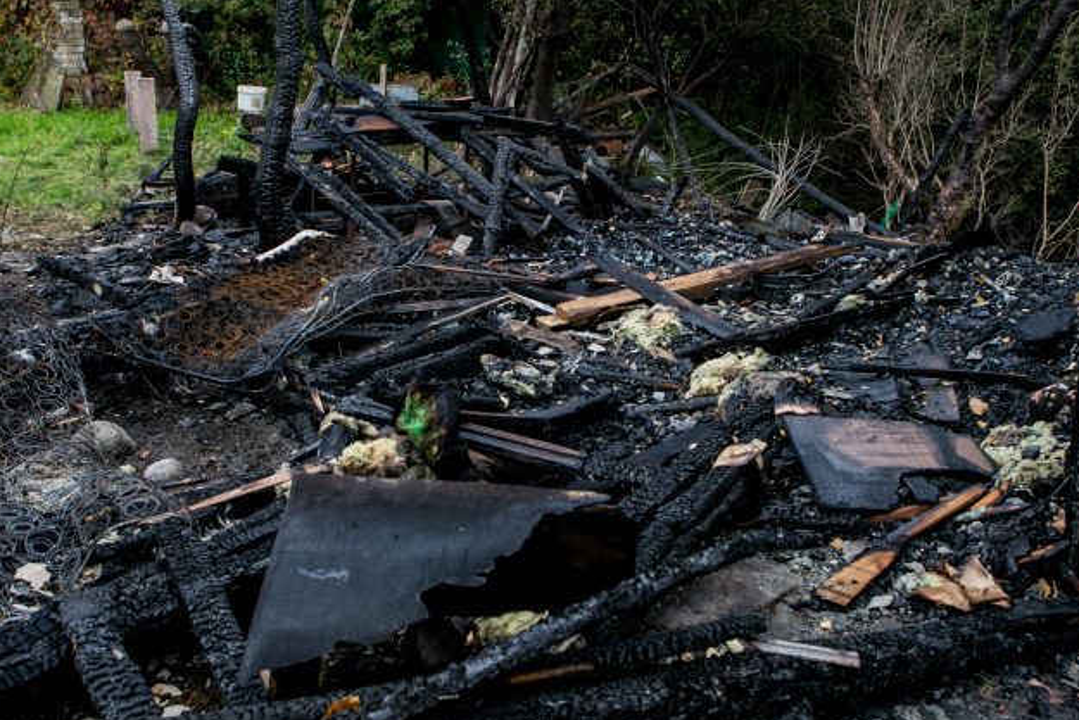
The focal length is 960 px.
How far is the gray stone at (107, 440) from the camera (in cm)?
478.1
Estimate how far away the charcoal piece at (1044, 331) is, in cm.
578.5
